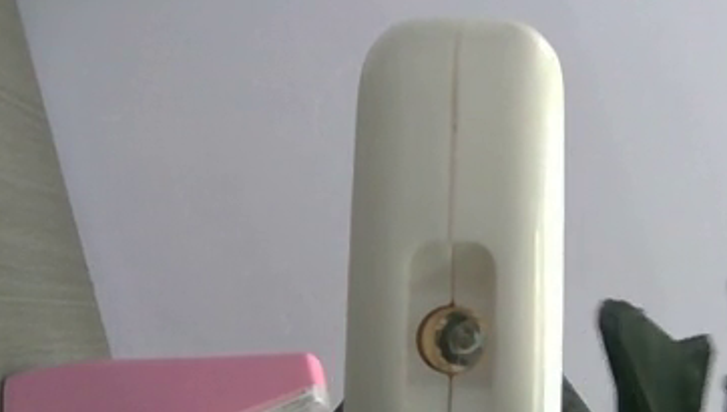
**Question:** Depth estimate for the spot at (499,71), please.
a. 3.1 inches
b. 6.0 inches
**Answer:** a

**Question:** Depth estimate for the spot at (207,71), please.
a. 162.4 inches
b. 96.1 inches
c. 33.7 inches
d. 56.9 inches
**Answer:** c

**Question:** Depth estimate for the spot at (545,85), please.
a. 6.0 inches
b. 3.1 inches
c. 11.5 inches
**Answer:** b

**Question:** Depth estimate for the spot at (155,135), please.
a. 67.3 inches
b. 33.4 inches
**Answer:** b

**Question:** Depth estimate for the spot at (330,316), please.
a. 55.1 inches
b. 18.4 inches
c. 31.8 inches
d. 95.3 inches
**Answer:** c

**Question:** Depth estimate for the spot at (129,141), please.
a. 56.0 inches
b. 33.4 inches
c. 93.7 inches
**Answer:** b

